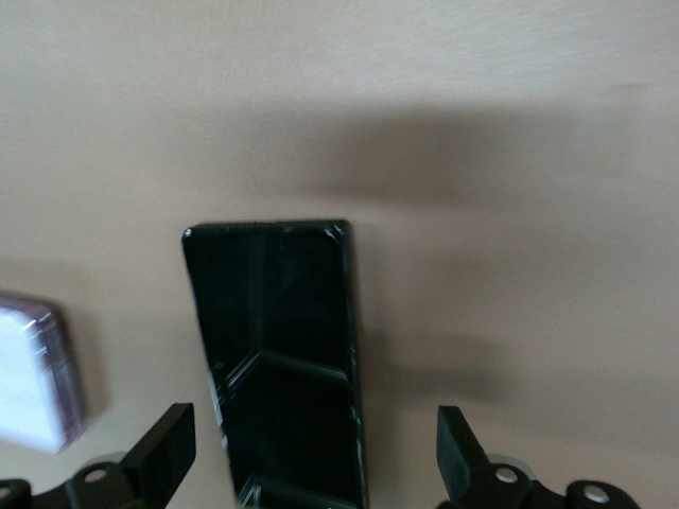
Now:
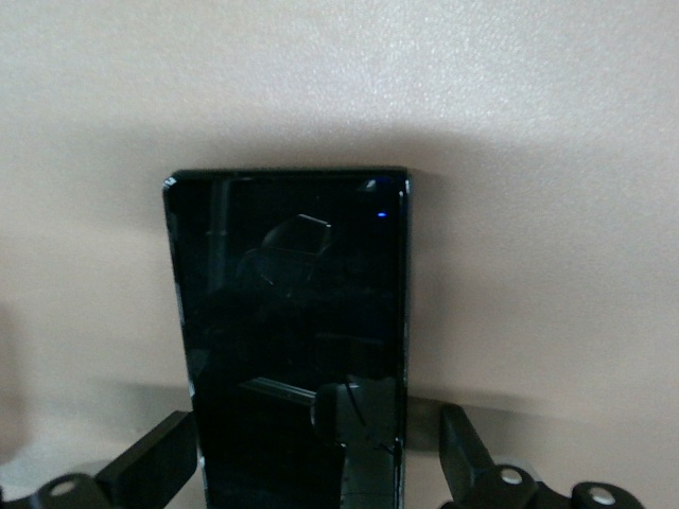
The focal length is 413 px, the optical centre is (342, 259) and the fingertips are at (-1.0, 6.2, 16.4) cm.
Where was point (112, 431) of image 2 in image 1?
[173, 389]
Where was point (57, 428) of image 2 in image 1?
[128, 389]
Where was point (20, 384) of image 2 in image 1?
[95, 344]
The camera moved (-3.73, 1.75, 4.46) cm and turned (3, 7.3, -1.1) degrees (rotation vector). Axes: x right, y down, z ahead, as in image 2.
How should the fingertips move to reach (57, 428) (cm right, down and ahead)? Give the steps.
Match in image 1: (128, 389)
Lens distortion: small
Corrected for the turn = (128, 389) rotated by (-3, -7.3, 1.1) degrees = (48, 420)
Parallax in x = 48 - 57 = -9 px, too small to triangulate
Depth ~ 15.9 cm
Right of the camera ~ -11.1 cm
Down from the camera ~ 6.6 cm
From the fingertips = (right, down, depth) - fingertips = (-11.1, 6.6, 15.9) - (-1.0, 6.2, 16.4) = (-10.1, 0.4, -0.5) cm
Between the fingers? no
